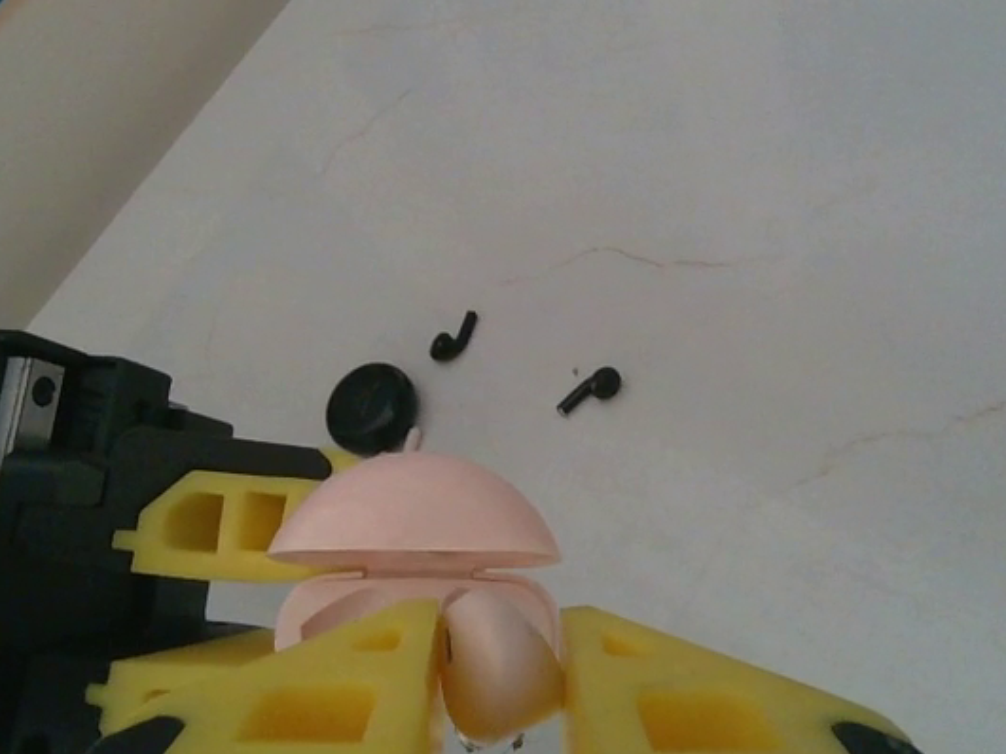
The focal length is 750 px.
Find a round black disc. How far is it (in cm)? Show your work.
Pixel: (372, 406)
Edges: (326, 409), (417, 409)
Apparent size = 417 − 326 = 91 px
Physical size ≈ 4.7 cm
Depth = focal length × physical size ÷ apparent size = 750 × 4.7 ÷ 91 = 38.7 cm
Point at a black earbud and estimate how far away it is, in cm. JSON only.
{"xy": [448, 343], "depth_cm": 38.3}
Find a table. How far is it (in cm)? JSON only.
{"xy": [802, 205], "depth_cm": 34.5}
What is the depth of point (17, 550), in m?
0.13
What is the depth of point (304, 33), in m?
0.60
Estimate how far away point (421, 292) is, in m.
0.42
